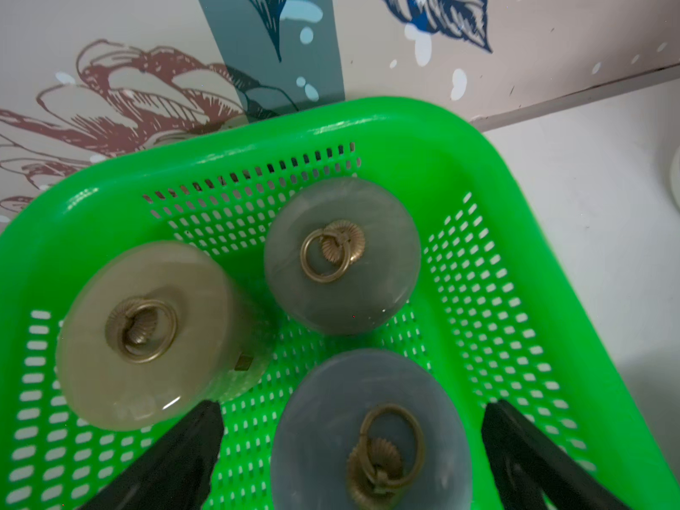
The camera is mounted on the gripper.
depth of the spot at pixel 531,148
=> Relative to the camera, the spot at pixel 531,148 sits at a depth of 26.2 centimeters.
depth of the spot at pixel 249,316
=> Relative to the camera, the spot at pixel 249,316 sits at a depth of 16.1 centimeters.
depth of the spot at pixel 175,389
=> Relative to the camera, the spot at pixel 175,389 sits at a depth of 12.4 centimeters.
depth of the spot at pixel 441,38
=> Relative to the camera, the spot at pixel 441,38 sits at a depth of 23.6 centimeters.
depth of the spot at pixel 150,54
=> Relative to the camera, the spot at pixel 150,54 sits at a depth of 19.5 centimeters.
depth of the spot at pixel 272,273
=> Relative to the camera, the spot at pixel 272,273 sits at a depth of 14.1 centimeters.
